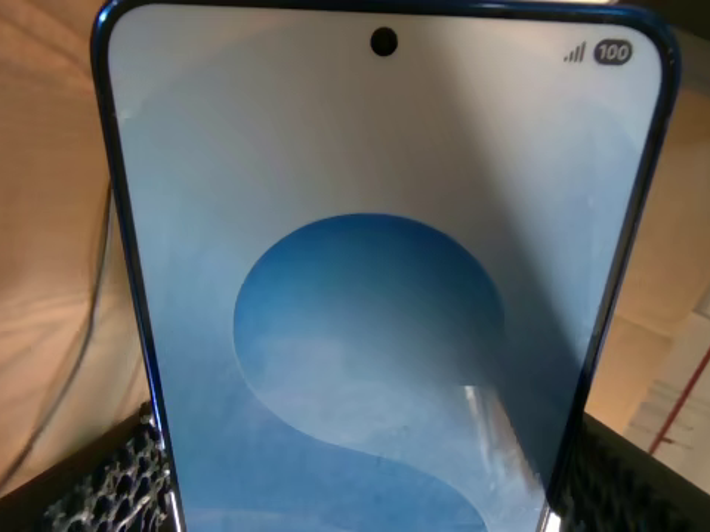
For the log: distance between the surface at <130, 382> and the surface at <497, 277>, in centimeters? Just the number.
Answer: 57.9
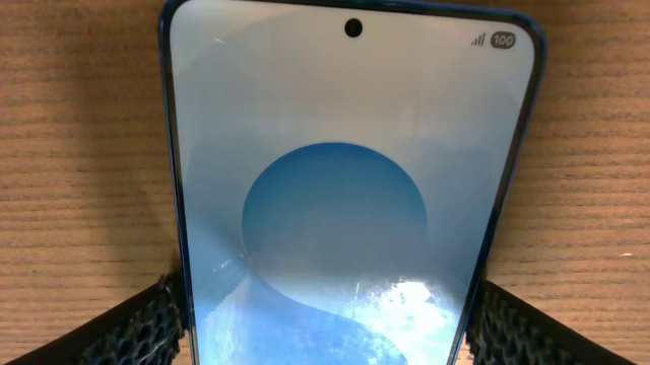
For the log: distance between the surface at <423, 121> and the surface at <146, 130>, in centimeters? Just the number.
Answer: 6.5
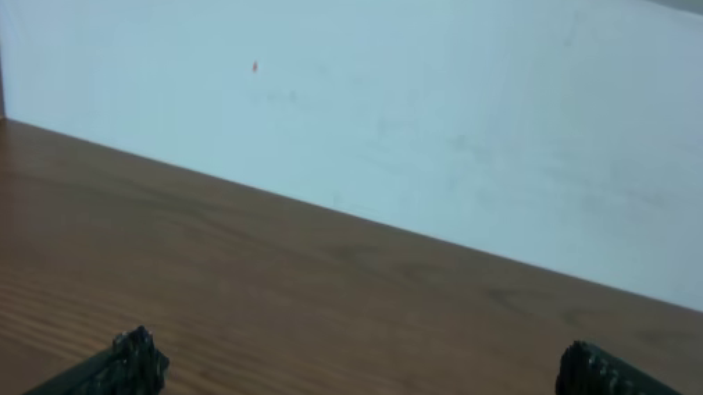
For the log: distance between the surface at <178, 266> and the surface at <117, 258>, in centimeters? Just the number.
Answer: 5.8
